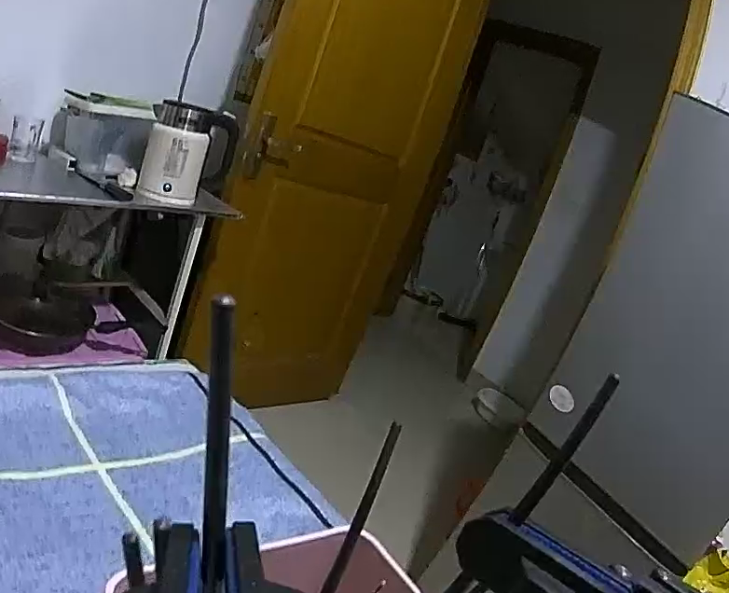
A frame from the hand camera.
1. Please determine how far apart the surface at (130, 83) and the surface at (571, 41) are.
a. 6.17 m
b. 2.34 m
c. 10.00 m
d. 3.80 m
b
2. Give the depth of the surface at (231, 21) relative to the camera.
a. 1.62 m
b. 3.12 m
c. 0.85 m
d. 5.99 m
a
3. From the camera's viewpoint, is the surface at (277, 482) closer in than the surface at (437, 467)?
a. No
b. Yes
b
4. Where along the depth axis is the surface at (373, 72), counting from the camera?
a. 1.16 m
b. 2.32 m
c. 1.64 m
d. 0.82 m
c
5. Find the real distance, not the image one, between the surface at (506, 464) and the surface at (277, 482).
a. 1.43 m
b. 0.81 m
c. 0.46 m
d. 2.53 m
b
